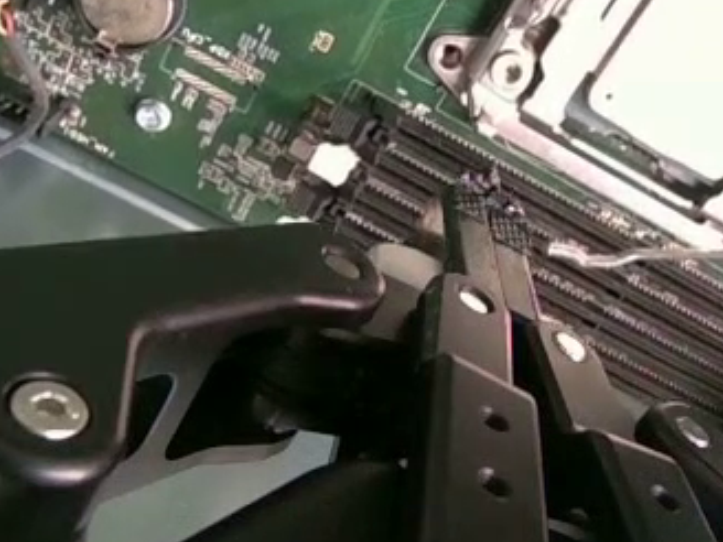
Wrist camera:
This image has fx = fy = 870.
What's the camera depth reading for point 448,49?
Answer: The z-distance from the camera to point 448,49 is 19.4cm.
Of point 331,208 and point 106,322, which one is farther from the camera?
Answer: Of point 106,322 and point 331,208, the one with the larger depth is point 331,208.
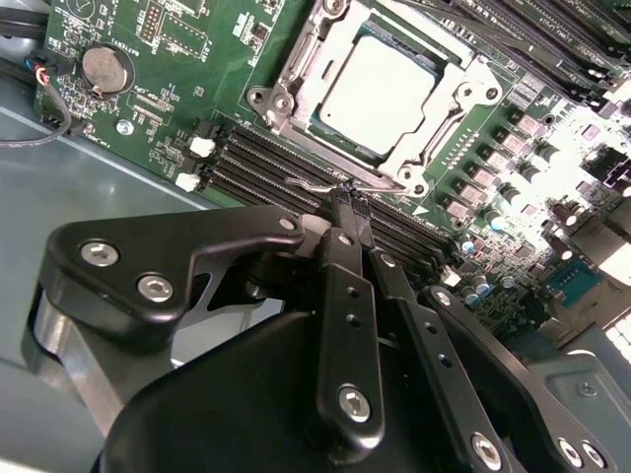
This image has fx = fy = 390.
What's the camera depth reading for point 378,397?
Answer: The z-distance from the camera to point 378,397 is 6.7cm.
Of point 264,288 and point 103,47, which one is farther from the camera?
Answer: Of point 103,47 and point 264,288, the one with the larger depth is point 103,47.
